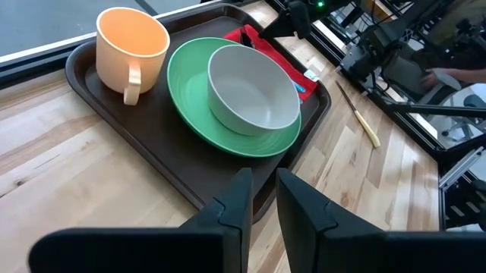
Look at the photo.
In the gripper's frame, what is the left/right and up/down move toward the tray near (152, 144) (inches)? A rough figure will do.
left: 6 inches / down: 3 inches
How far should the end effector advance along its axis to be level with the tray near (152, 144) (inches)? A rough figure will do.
9 inches
